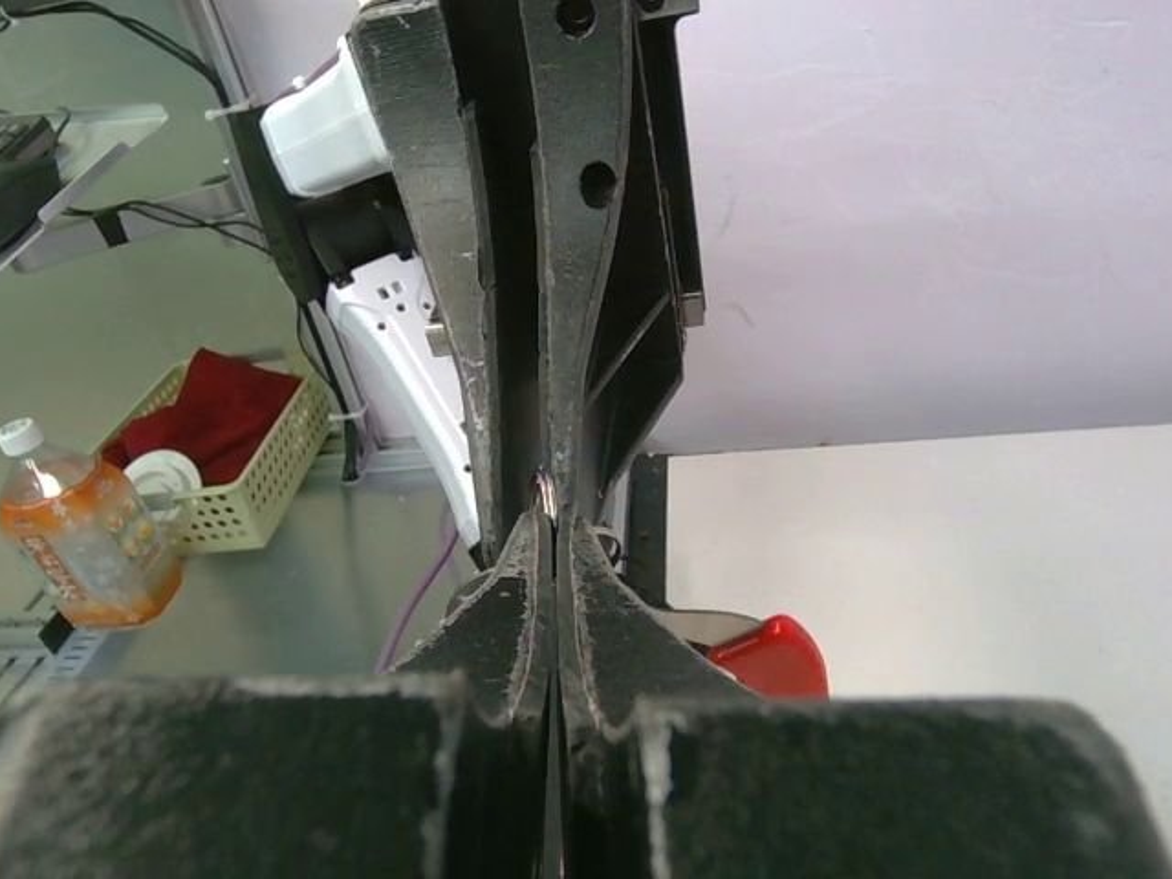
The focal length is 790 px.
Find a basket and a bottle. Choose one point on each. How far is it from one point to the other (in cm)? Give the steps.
Basket: at (229, 513), depth ~ 73.2 cm
Bottle: at (79, 526), depth ~ 62.9 cm
Gap in the image plane ~ 7.8 cm
Depth gap = 73.2 - 62.9 = 10.3 cm
Total distance = sqrt(gap in the image plane**2 + depth gap**2) = sqrt(7.8**2 + 10.3**2) = 12.9 cm
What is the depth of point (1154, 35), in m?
0.586
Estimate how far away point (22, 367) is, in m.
1.123
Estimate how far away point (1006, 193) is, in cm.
66.3
